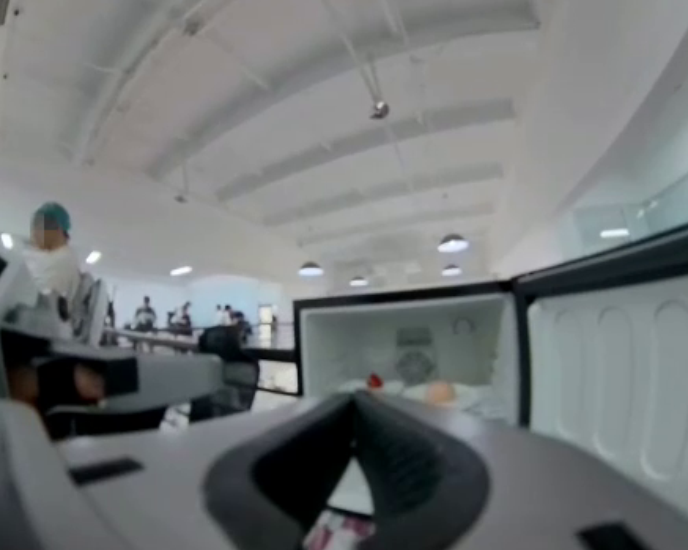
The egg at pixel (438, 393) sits 0.404 m from the camera.
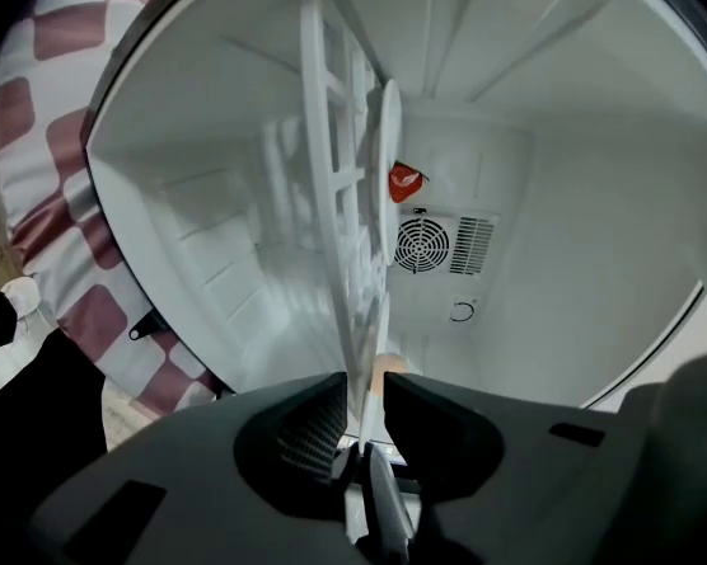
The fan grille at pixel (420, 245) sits 0.246 m from the camera.
